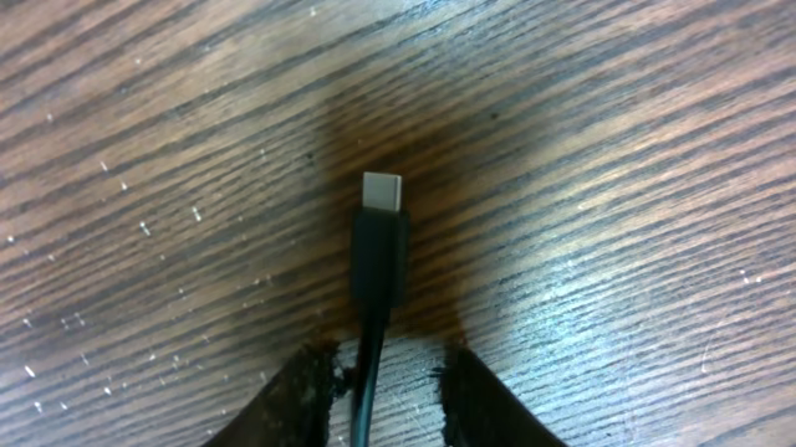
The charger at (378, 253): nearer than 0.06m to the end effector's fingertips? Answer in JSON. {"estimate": true}
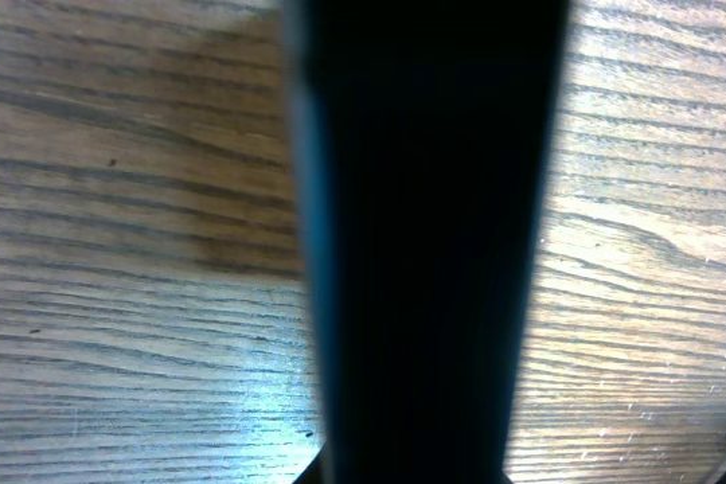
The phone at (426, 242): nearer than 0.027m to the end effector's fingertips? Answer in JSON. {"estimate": false}
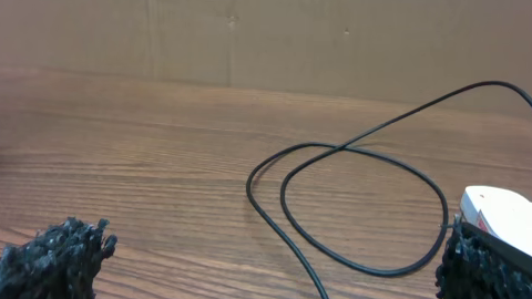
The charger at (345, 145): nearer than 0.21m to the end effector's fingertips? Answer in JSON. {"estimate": false}
